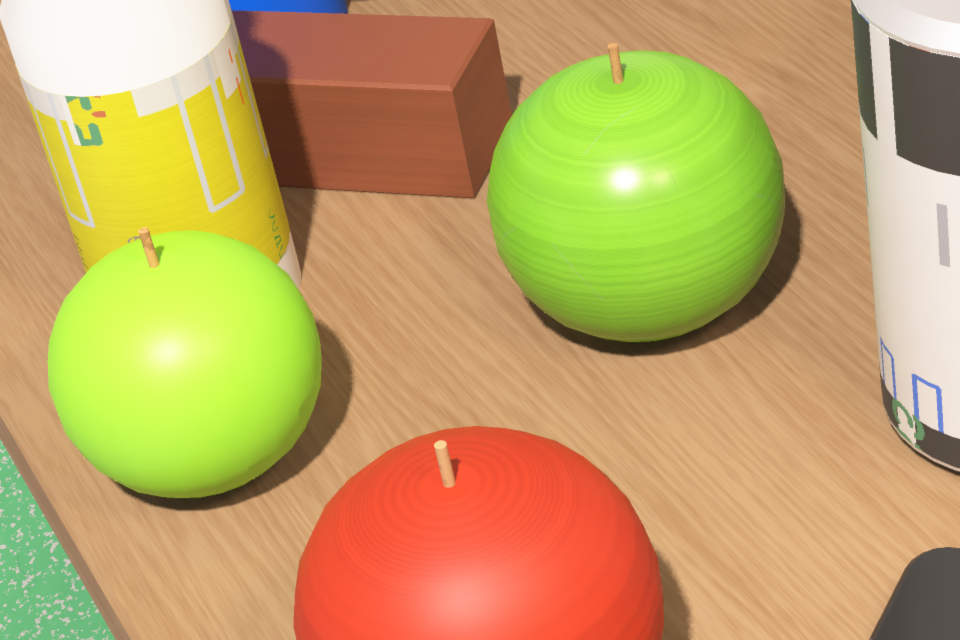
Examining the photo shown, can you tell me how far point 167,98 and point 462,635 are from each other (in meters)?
0.190

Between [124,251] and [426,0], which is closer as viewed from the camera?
[124,251]

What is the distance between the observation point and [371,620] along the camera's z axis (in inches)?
17.60

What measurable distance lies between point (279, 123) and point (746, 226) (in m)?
0.162

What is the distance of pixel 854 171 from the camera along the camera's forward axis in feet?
2.088

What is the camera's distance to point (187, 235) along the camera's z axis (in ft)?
1.840

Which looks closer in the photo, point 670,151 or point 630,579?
point 630,579

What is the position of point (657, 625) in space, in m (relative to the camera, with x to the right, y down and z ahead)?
(0.036, 0.061, 0.467)

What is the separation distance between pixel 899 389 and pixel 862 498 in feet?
0.087

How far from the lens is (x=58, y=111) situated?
57.7cm

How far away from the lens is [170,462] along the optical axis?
543mm

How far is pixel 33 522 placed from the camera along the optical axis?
130.2 cm

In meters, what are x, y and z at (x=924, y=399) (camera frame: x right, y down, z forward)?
(0.101, 0.018, 0.526)

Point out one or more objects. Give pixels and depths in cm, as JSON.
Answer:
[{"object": "block", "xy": [377, 99], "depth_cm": 64.3}]

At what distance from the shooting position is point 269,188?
61.3cm

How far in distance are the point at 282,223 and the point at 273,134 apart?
4.9 cm

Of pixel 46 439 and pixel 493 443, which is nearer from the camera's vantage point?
pixel 493 443

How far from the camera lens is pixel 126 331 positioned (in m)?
0.538
